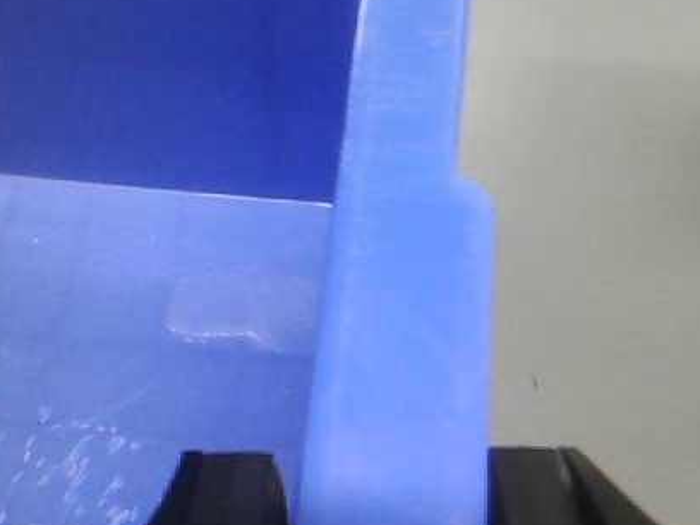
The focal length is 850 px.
Q: Quick one: depth of point x=270, y=283? (Unit: cm) Number only.
A: 30.2
Q: nearer the camera? point x=186, y=45 or point x=249, y=239
A: point x=186, y=45
Q: How far back from the lens is point x=42, y=134? (Unit: cm) Number only.
A: 29.2
Q: Relative to the camera, is point x=416, y=412 farther off than point x=265, y=392? Return a boolean.
A: False
Q: So how far away from us is point x=416, y=193 in this picture? (Unit: cm) Number only.
A: 12.3
